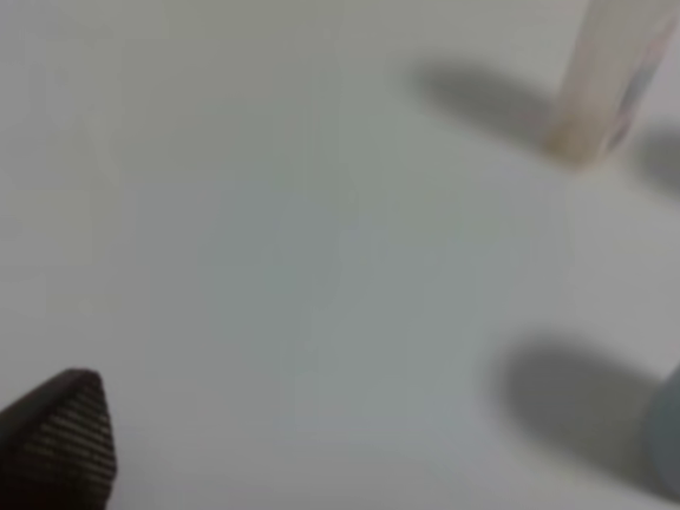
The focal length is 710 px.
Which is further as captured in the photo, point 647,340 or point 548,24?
point 548,24

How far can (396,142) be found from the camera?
0.449m

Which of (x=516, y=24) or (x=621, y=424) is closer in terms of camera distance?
(x=621, y=424)

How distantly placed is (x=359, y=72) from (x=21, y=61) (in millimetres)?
225

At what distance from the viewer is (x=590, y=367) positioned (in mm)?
347

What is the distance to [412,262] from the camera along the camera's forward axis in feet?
1.263

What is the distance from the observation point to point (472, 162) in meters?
0.440

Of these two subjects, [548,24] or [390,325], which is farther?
[548,24]

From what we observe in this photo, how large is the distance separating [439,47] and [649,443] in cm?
31.3

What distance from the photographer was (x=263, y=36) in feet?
1.699

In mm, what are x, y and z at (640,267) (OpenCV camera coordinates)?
(164, 7, 390)

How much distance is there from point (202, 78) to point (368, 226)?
0.169 metres

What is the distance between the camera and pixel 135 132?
44.3cm

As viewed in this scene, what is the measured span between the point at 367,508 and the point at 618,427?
121mm

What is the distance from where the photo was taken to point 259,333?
13.85 inches

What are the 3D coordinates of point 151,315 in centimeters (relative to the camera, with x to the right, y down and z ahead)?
(-9.3, 3.0, 35.6)

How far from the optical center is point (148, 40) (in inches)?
19.96

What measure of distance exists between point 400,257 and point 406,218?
0.029 m

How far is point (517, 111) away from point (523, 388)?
212 millimetres

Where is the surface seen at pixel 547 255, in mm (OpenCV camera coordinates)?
(114, 0, 392)

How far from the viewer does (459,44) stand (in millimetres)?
522
